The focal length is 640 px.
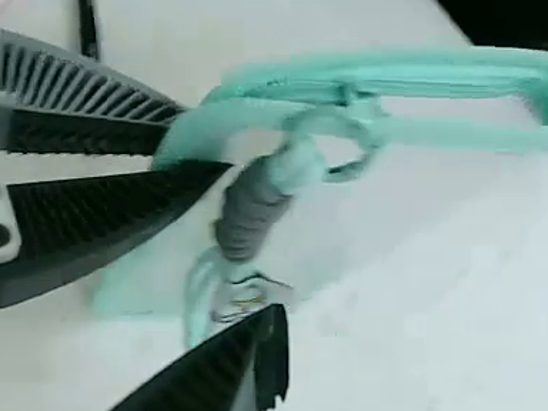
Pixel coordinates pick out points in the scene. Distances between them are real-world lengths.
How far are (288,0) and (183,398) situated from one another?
1.286 feet

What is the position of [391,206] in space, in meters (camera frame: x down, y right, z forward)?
(0.000, 0.079, 0.425)

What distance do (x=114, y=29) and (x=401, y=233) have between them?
218 millimetres

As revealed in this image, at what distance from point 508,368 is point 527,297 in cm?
5.6

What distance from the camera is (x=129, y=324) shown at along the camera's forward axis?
1.101 ft

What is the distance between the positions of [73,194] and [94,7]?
0.24 m

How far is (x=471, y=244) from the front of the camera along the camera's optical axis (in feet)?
1.44

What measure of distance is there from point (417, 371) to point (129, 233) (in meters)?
0.26

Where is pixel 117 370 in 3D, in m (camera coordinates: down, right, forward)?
(0.082, -0.077, 0.325)

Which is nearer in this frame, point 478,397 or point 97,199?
point 97,199

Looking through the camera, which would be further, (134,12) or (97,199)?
(134,12)

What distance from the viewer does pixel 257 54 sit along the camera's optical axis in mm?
428

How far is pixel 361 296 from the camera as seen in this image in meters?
0.39

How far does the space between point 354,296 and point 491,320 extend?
0.10m

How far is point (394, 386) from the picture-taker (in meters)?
0.38

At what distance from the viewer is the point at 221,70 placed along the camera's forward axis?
0.41m

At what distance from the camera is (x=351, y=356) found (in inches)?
14.69

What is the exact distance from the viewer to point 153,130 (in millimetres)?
203

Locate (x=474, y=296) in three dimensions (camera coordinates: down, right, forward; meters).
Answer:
(0.061, 0.135, 0.423)

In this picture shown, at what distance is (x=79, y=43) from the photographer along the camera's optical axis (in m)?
0.38
